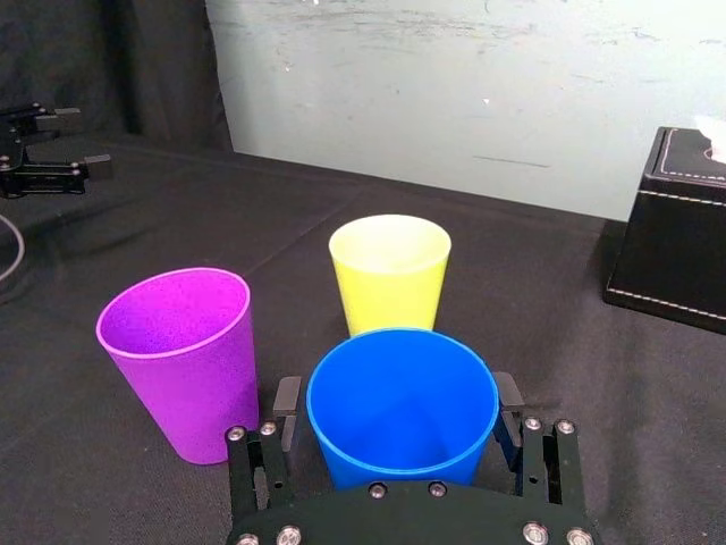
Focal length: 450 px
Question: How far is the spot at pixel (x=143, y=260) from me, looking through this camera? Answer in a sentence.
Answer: The camera is 395 millimeters from the spot at pixel (x=143, y=260).

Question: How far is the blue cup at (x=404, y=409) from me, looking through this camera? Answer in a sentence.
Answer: The camera is 195 millimeters from the blue cup at (x=404, y=409).

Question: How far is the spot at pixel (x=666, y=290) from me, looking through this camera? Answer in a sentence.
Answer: The camera is 291 millimeters from the spot at pixel (x=666, y=290).

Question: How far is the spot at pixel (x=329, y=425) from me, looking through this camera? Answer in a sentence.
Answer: The camera is 174 millimeters from the spot at pixel (x=329, y=425).

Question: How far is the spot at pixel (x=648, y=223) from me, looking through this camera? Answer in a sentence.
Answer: The camera is 277 millimeters from the spot at pixel (x=648, y=223).

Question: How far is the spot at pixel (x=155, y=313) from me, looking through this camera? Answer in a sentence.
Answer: The camera is 217 millimeters from the spot at pixel (x=155, y=313).

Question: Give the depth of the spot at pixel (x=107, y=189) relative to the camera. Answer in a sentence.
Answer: The spot at pixel (x=107, y=189) sits about 547 millimeters away.

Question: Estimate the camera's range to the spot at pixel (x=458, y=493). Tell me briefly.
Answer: 120 millimeters or so.

